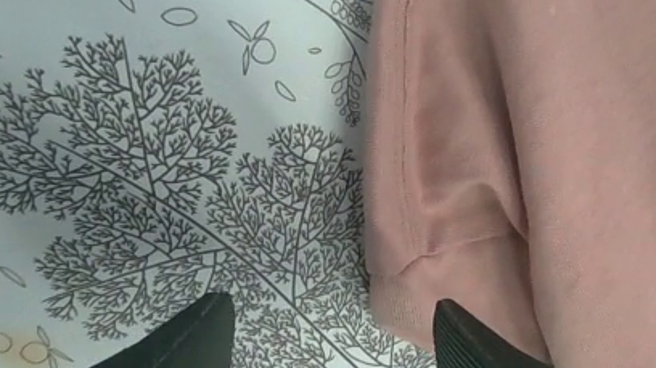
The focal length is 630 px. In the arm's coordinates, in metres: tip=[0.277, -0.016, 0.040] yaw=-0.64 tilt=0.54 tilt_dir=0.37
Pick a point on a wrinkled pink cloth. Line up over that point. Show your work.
Wrinkled pink cloth: at (615, 100)
Going straight down, the gripper lands at: (298, 262)
Gap right in the picture: about 0.092 m
Gap up in the picture: about 0.039 m
Picture right, in the arm's axes = (cos(yaw), sin(yaw)) = (cos(-0.64), sin(-0.64)) = (0.802, -0.597)
Picture up, in the arm's axes = (-sin(yaw), cos(yaw)) = (0.597, 0.802)
Move = gap right * picture right + gap up * picture up = 0.092 * (0.802, -0.597) + 0.039 * (0.597, 0.802) = (0.097, -0.024) m
Goal = tip + move = (0.277, -0.016) + (0.097, -0.024) = (0.374, -0.040) m
Distance to move = sqrt(0.097^2 + (-0.024)^2) = 0.100 m
Lined up already (within 0.02 m)? 0.100 >= 0.02, so no
